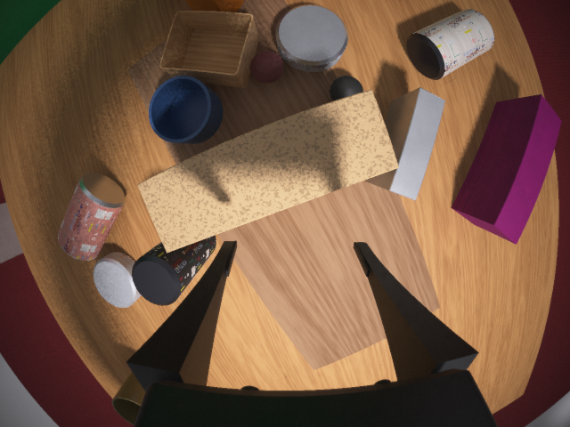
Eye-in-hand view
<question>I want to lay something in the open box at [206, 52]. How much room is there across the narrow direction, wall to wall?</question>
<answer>0.07 m</answer>
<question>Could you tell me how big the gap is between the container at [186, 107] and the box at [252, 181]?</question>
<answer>0.03 m</answer>
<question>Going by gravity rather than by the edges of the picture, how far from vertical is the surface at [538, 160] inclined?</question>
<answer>90°</answer>
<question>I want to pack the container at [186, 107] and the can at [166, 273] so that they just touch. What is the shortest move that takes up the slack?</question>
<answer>0.10 m</answer>
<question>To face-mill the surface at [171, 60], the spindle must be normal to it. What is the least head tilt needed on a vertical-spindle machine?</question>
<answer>90°</answer>
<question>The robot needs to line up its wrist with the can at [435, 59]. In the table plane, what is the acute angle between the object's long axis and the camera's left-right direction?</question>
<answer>35°</answer>
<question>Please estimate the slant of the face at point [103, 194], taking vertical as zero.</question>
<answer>0°</answer>
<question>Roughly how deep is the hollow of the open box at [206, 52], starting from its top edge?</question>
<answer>0.06 m</answer>
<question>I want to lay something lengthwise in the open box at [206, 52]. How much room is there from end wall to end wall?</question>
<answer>0.09 m</answer>
